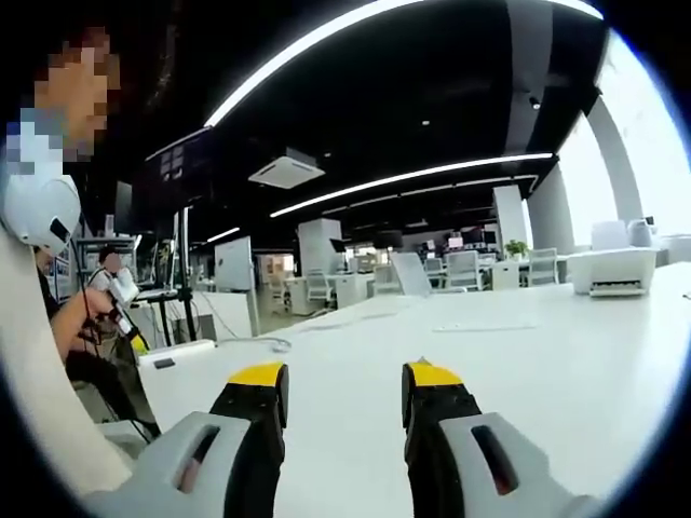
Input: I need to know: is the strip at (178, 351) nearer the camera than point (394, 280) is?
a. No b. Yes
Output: b
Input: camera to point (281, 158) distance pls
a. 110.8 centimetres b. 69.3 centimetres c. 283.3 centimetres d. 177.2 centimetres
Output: c
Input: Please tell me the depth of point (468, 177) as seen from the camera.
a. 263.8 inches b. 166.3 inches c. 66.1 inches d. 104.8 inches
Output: b
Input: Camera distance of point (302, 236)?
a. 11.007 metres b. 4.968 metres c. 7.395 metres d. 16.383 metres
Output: b
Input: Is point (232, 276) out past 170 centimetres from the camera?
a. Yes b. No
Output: a
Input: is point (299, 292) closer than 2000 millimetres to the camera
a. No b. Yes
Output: a
